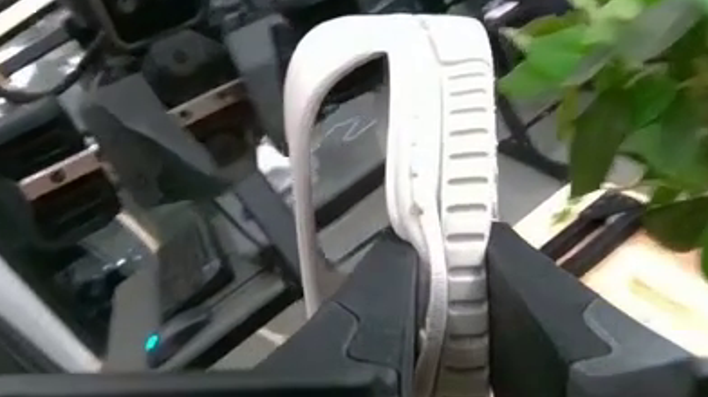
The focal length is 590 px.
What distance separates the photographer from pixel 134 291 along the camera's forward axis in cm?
140.0

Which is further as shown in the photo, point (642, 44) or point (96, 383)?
point (642, 44)

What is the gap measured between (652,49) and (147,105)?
19.8cm

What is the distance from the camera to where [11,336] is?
3183mm

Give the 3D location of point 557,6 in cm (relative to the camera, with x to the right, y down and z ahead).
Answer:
(82.5, -78.1, 226.6)

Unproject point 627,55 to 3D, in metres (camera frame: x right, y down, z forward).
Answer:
(0.091, -0.048, 0.185)

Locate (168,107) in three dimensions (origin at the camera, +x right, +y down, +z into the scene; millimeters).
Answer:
(-81, -40, 260)

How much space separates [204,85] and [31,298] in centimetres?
363.5

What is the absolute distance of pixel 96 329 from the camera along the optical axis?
3.51m

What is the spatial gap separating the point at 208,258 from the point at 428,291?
1171mm

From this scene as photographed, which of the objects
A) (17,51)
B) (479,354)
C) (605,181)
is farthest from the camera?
(17,51)

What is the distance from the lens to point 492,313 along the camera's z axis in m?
0.09

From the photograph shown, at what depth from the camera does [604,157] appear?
22.1cm

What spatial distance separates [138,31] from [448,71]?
0.20 meters

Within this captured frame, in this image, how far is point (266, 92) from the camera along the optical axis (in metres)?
0.23

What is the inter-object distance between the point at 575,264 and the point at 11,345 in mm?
3217

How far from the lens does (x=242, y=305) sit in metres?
1.05

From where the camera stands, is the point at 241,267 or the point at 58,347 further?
the point at 58,347

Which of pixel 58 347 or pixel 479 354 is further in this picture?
pixel 58 347

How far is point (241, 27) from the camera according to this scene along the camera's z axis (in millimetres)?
255

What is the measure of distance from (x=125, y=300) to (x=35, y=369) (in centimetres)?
218.3

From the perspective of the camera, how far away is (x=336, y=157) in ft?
3.90

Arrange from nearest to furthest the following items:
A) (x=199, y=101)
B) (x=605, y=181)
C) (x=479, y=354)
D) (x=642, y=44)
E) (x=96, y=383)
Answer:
(x=96, y=383) → (x=479, y=354) → (x=642, y=44) → (x=605, y=181) → (x=199, y=101)
